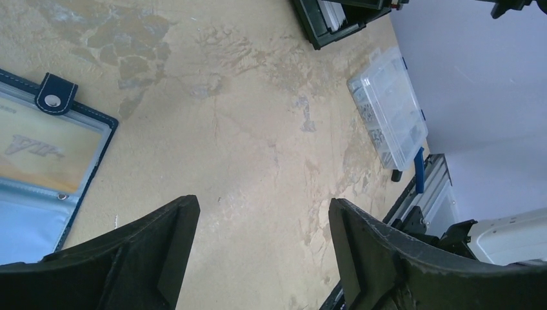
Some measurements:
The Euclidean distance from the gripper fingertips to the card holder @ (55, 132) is 7.4in.
